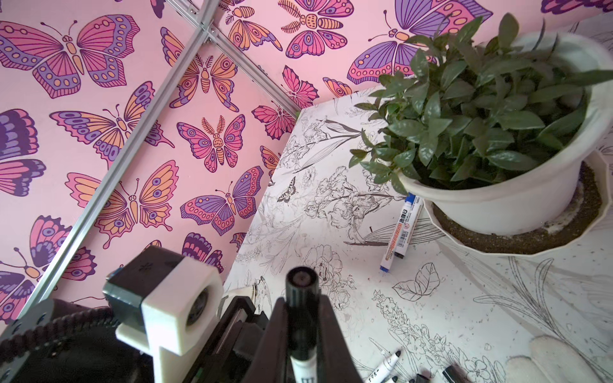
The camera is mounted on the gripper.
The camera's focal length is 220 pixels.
Query: gripper aperture needed for the black pen cap @ [301, 281]? A rough figure will do.
Result: Roughly 11 mm
Query: Camera-to-black pen cap @ [301, 281] range? A rough figure will do.
Result: Roughly 81 mm
Query: What's the biggest dimension of the black pen cap @ [301, 281]? A rough figure will do.
Result: Roughly 39 mm
Query: If I'm looking through this camera, how far away is the plant pot @ [509, 208]? A rough figure will do.
Result: Roughly 193 mm
